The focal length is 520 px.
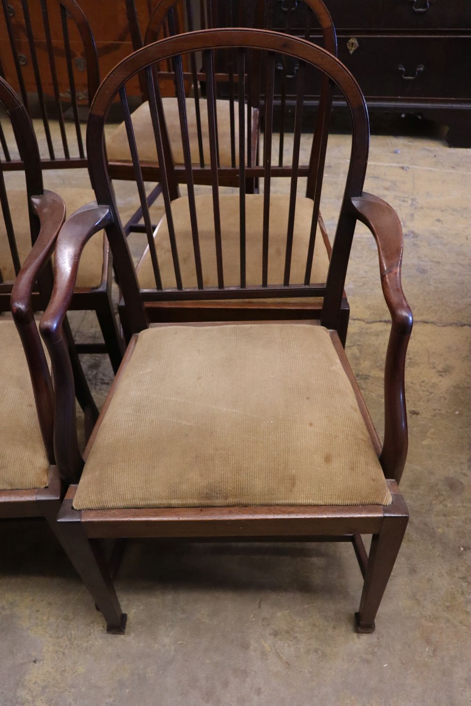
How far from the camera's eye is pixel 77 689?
104 centimetres

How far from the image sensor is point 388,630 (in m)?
1.11

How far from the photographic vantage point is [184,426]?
2.90 feet

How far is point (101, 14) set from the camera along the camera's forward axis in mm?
2961

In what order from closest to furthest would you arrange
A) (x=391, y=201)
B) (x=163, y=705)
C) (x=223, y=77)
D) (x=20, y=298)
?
(x=20, y=298), (x=163, y=705), (x=223, y=77), (x=391, y=201)

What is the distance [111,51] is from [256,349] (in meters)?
2.82

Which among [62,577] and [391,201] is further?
[391,201]

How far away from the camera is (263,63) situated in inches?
76.0

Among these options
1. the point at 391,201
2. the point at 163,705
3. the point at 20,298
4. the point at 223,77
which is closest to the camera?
the point at 20,298

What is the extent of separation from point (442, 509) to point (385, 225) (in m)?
0.80

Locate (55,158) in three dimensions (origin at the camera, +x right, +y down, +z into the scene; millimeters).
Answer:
(-589, -635, 1715)

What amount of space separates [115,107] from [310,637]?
358cm

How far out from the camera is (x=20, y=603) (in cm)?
118

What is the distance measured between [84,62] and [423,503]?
3.18 metres

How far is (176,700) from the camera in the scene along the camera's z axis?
1.02m

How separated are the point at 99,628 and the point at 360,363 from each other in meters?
1.10

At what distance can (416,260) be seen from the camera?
2232mm

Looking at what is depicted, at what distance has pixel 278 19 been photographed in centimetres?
291

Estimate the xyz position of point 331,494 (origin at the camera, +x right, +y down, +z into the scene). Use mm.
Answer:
(151, 222, 824)

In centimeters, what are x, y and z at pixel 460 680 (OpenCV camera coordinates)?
(45, 65, 104)

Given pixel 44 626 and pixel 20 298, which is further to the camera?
pixel 44 626

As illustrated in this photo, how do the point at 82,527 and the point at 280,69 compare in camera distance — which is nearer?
the point at 82,527

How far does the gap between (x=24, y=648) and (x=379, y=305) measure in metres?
1.57
